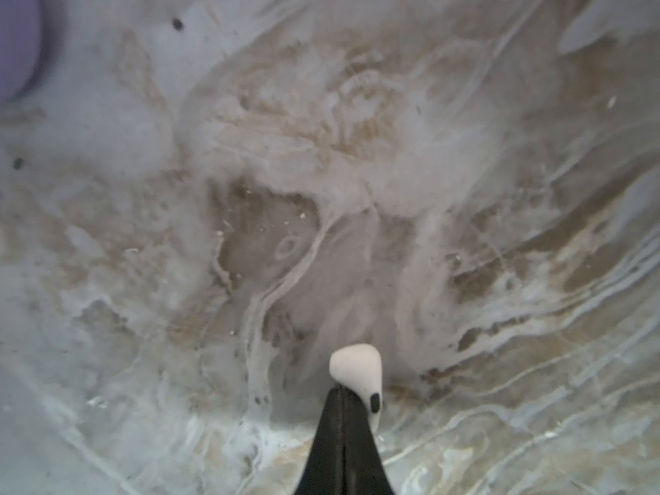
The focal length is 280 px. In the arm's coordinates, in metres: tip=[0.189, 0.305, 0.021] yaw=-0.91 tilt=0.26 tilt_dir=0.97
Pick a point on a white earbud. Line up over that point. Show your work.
White earbud: pixel (356, 361)
Going straight down, the gripper lands at: (341, 393)
Offset right in the picture ≈ 0.005 m
Offset up in the picture ≈ 0.014 m
Picture right, in the arm's axes = (cos(yaw), sin(yaw)) = (cos(-0.91), sin(-0.91)) = (0.614, -0.790)
Picture up, in the arm's axes = (-sin(yaw), cos(yaw)) = (0.790, 0.614)
Move = offset right · picture right + offset up · picture up = 0.005 · (0.614, -0.790) + 0.014 · (0.790, 0.614) = (0.014, 0.005) m
Target = tip + move = (0.189, 0.305) + (0.014, 0.005) = (0.203, 0.310) m
Length of the move = √(0.014² + 0.005²) = 0.015 m
Lined up to begin with (within 0.02 m)? 0.015 < 0.02, so yes
